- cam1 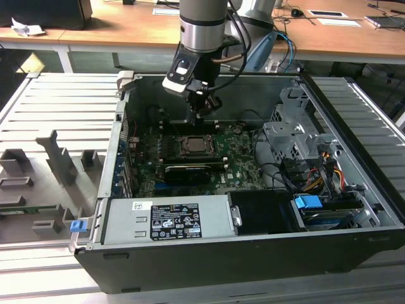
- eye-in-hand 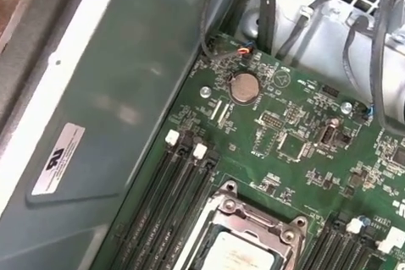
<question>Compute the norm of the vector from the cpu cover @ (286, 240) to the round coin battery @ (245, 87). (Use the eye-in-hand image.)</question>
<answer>10.9cm</answer>
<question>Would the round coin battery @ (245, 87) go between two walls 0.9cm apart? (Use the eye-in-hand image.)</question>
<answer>no</answer>
